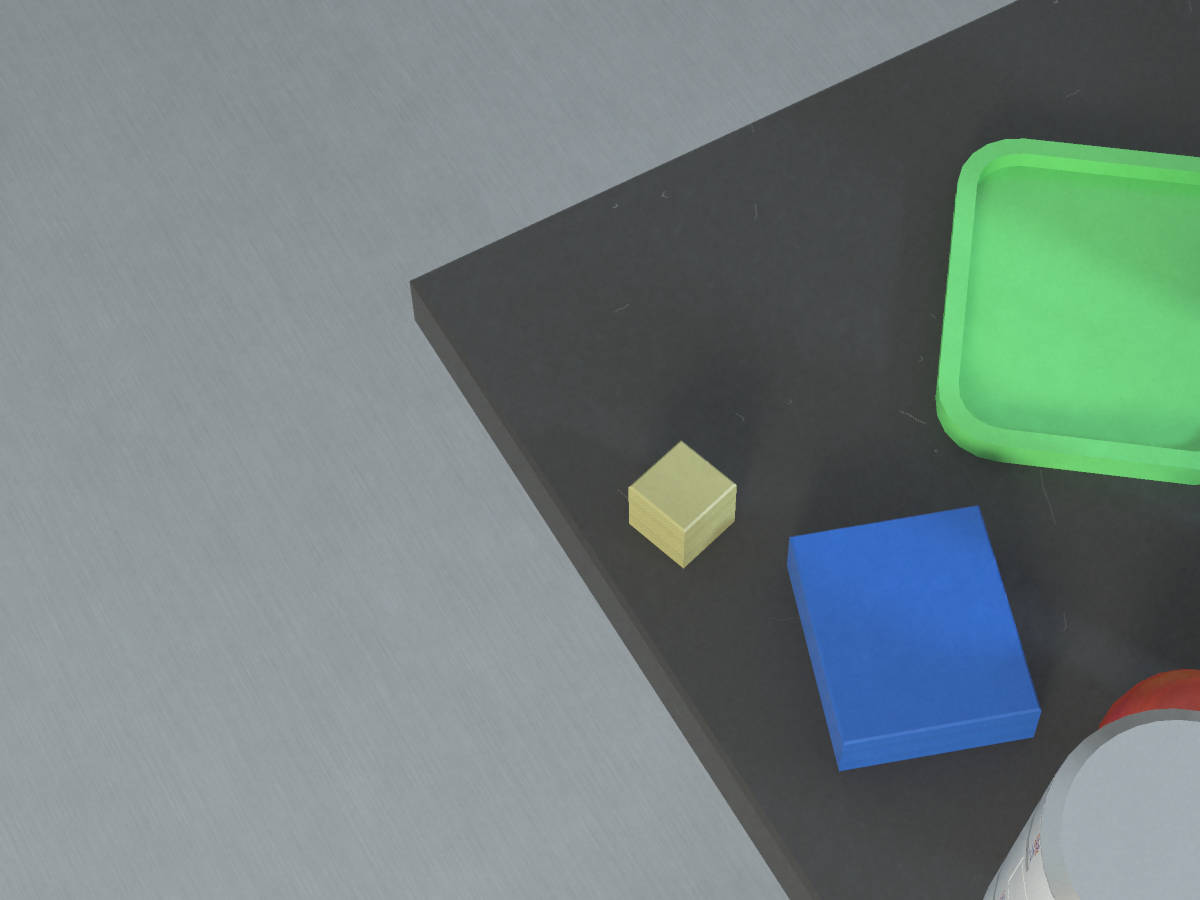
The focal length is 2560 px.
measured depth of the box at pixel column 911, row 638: 0.86 m
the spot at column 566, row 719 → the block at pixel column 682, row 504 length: 0.98 m
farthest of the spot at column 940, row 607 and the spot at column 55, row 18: The spot at column 55, row 18
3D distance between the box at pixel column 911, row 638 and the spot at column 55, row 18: 1.53 m
